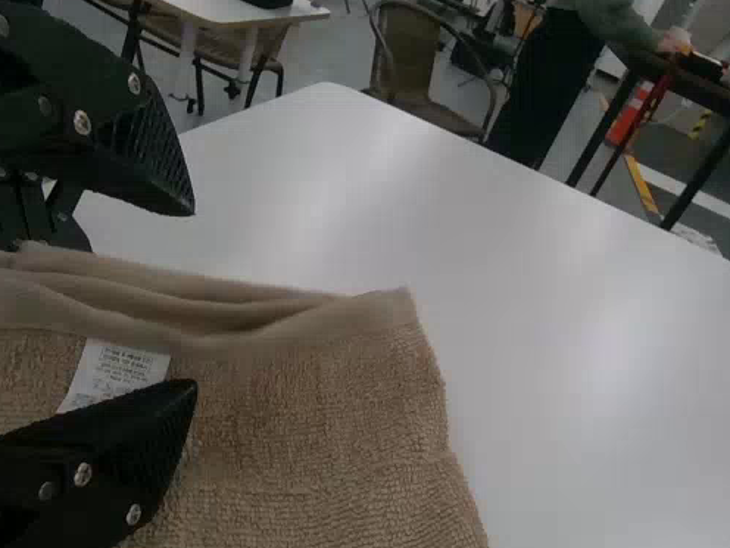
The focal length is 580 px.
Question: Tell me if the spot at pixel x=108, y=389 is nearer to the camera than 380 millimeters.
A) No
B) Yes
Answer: B

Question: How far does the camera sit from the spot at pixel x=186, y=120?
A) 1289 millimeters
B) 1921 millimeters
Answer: A

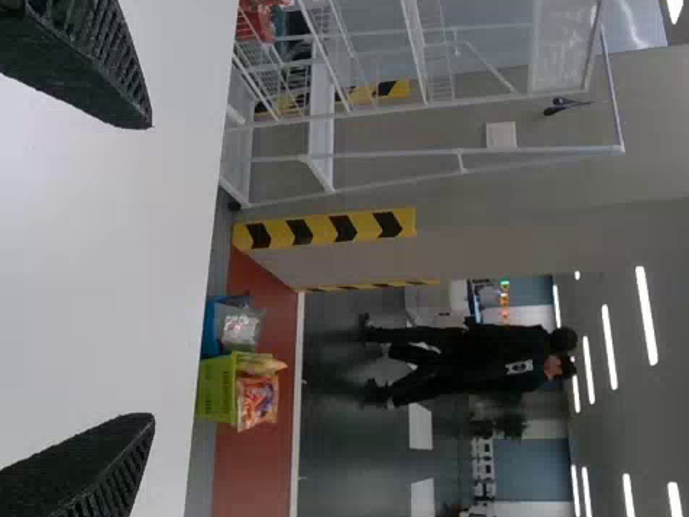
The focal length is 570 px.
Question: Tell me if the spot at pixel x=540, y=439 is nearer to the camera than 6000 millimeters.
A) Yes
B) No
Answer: B

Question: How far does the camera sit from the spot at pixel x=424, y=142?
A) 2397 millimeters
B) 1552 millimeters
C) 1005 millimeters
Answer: A

